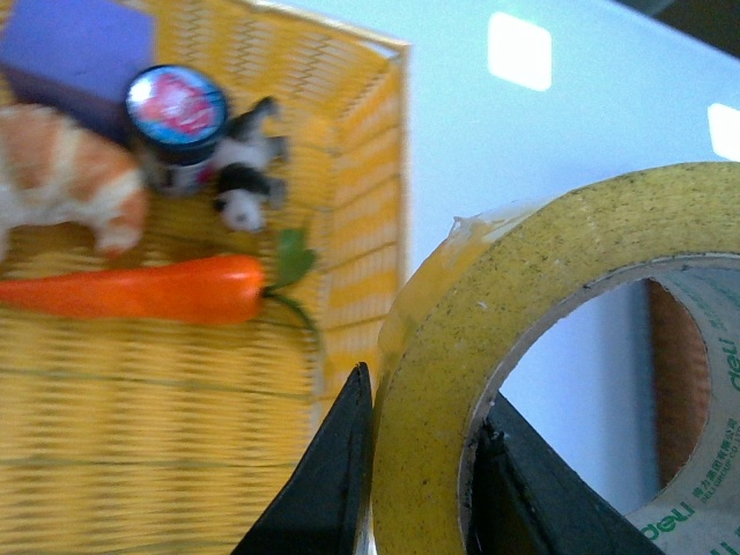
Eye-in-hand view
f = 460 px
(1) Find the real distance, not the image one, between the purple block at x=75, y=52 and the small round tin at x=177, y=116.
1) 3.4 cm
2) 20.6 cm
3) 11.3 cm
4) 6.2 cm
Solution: 4
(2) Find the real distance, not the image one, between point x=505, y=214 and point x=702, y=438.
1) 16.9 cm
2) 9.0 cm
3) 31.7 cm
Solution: 2
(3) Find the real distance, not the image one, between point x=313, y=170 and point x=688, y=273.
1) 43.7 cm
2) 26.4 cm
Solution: 2
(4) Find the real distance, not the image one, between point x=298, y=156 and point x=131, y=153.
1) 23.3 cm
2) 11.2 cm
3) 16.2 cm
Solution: 2
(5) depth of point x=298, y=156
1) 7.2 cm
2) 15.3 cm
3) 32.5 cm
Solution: 3
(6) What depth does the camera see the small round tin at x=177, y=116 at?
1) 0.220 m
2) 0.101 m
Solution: 1
